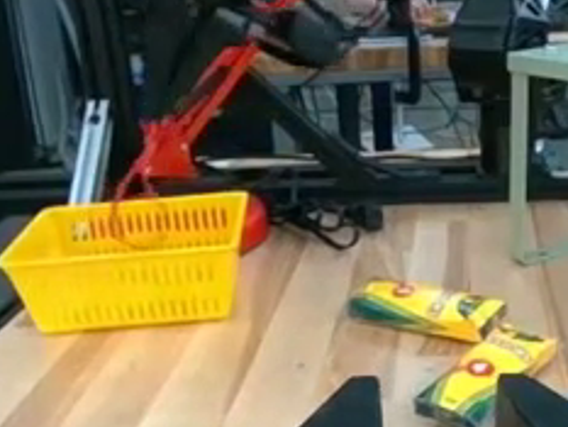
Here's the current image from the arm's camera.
Operator: Which horizontal direction does the yellow bin seen at <125, 264> take toward the yellow Crayola crayon pack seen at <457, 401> in this image, right or left?
Robot: right
Operator: In the photo, compared with the yellow Crayola crayon pack, is the yellow bin seen at <125, 264> down or up?
Robot: up
Operator: Is the yellow bin seen at <125, 264> too wide for the fingers, given they open to 300 millimetres? (yes/no)
Robot: no
